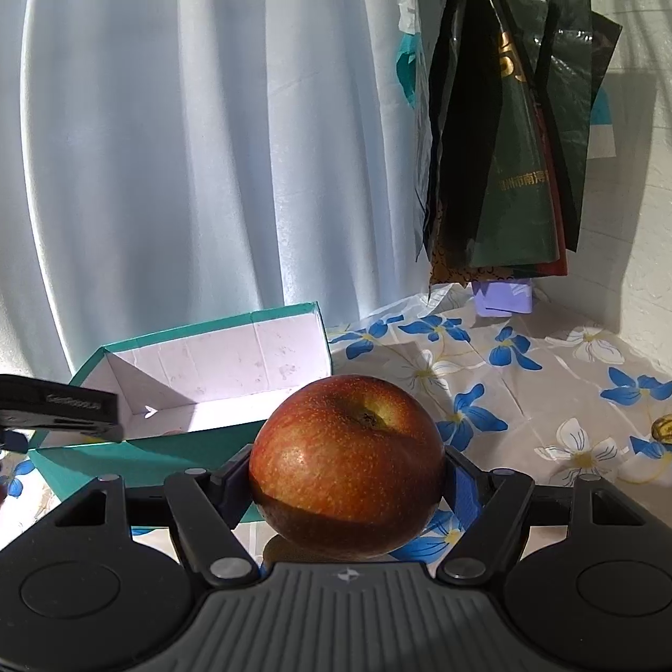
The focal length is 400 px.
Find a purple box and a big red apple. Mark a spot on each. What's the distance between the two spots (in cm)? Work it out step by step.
Purple box: pixel (502, 297), depth ≈ 44.4 cm
Big red apple: pixel (348, 462), depth ≈ 9.9 cm
Gap in the image plane ≈ 20.8 cm
Depth gap = 44.4 - 9.9 = 34.5 cm
Distance = √(gap in the image plane² + depth gap²) = √(20.8² + 34.5²) = 40.3 cm
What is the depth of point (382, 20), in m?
0.40
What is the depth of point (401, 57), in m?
0.40
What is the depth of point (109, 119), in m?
0.37
